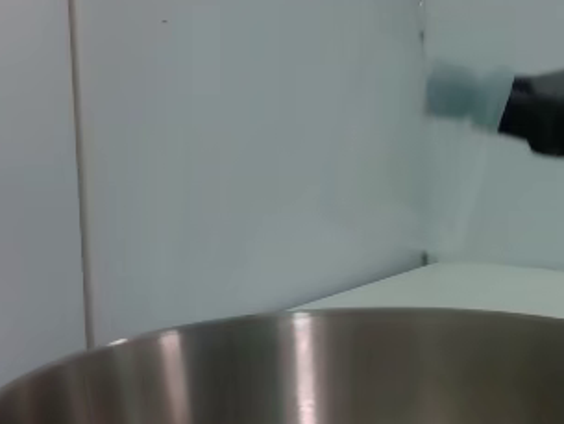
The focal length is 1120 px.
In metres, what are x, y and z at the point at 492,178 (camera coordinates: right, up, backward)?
(0.175, 0.028, -0.929)

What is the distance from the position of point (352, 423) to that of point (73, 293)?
32.0 centimetres

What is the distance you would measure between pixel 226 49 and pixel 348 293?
0.222m

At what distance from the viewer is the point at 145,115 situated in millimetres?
700

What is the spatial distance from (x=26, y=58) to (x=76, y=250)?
116 mm

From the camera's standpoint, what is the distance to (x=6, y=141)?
622mm

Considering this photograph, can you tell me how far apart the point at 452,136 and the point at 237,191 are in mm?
249

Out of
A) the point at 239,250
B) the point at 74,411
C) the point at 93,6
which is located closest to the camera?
the point at 74,411

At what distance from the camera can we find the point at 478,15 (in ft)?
3.009

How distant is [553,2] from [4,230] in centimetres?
47.4

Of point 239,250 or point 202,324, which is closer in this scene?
point 202,324

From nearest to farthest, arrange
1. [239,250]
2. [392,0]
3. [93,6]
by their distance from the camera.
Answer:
[93,6], [239,250], [392,0]

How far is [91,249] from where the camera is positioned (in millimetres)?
674

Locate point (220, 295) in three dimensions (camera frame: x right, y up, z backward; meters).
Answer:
(-0.042, -0.057, -0.770)

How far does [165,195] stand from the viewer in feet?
2.363

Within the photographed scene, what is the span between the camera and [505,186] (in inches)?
36.32

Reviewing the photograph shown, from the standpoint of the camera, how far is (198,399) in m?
0.366

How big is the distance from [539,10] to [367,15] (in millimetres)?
135

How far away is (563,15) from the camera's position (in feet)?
2.861

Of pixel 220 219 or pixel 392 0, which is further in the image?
pixel 392 0

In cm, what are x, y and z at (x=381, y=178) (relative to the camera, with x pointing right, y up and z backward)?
(8.1, 2.7, -91.4)

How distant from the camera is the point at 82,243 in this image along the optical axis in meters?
0.668

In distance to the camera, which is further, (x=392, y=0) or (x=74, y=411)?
(x=392, y=0)
